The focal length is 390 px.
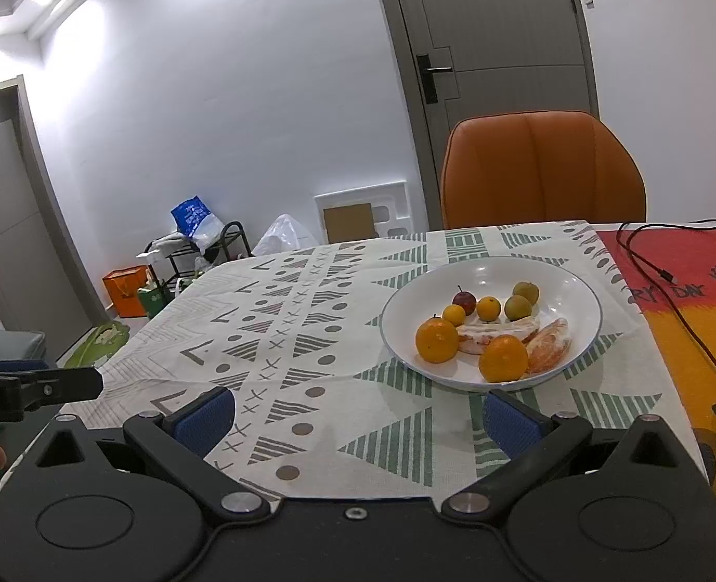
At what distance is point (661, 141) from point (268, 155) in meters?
1.74

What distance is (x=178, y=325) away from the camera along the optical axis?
54.2 centimetres

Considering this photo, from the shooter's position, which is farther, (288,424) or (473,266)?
(473,266)

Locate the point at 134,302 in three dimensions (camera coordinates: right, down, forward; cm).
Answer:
(-154.0, 7.3, 236.2)

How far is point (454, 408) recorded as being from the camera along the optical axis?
0.29 meters

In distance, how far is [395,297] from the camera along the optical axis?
0.40 metres

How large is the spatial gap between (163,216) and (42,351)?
3.878 feet

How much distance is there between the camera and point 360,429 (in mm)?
298

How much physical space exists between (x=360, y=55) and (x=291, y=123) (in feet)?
1.55

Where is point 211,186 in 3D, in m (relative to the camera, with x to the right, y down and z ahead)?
(-0.817, -0.586, 2.009)

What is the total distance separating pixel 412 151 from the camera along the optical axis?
1.71 metres

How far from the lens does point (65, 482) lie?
0.05 metres

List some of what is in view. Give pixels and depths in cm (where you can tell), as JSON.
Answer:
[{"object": "black cable", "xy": [678, 313]}, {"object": "white bowl", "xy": [574, 287], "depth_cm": 34.2}, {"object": "red plum", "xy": [464, 299], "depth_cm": 39.2}, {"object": "red-orange mat", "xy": [710, 319]}]

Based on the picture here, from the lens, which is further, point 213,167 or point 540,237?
point 213,167

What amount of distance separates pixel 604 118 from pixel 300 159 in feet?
4.83

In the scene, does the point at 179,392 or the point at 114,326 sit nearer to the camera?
the point at 179,392

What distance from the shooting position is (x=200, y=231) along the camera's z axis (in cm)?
194.4

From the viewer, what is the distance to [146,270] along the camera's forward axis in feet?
7.26
